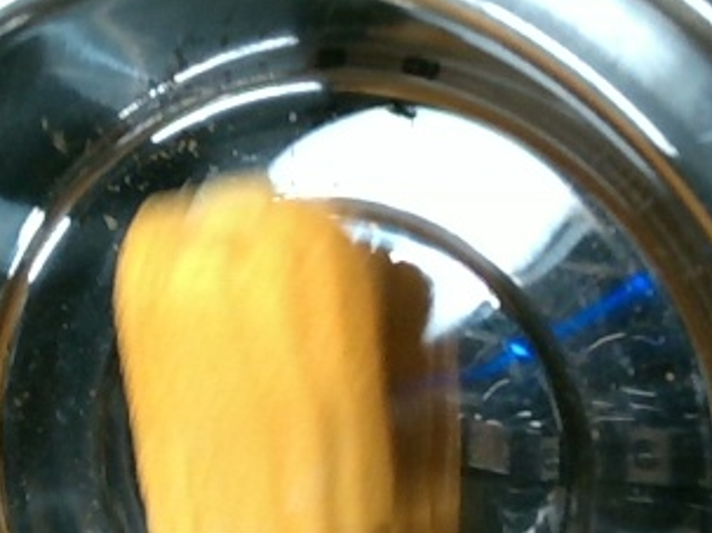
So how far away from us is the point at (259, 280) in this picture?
15.0 centimetres
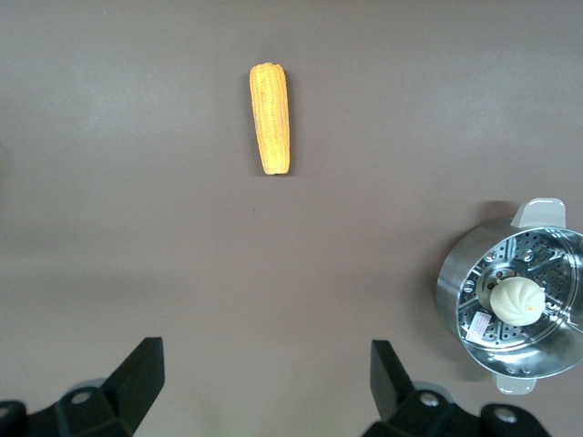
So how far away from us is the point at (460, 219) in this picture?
57.2 centimetres
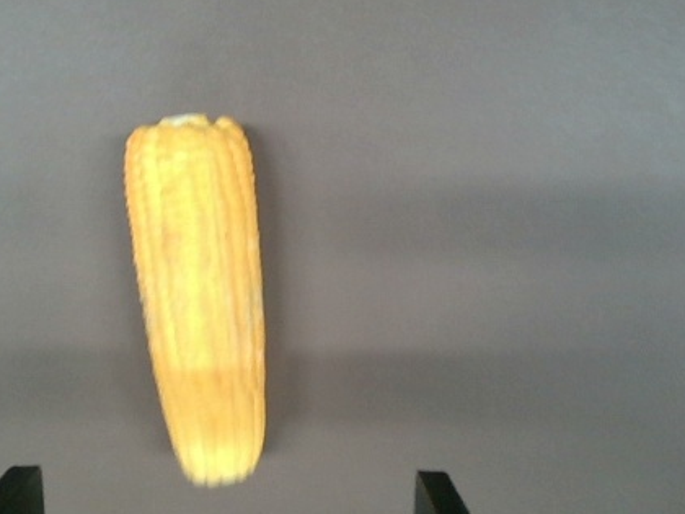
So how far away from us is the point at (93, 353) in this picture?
28.3 centimetres
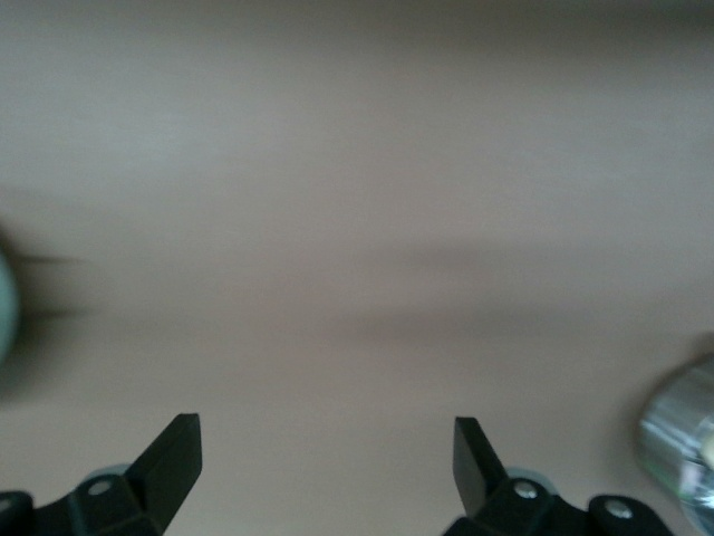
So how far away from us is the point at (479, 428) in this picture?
13.6 centimetres
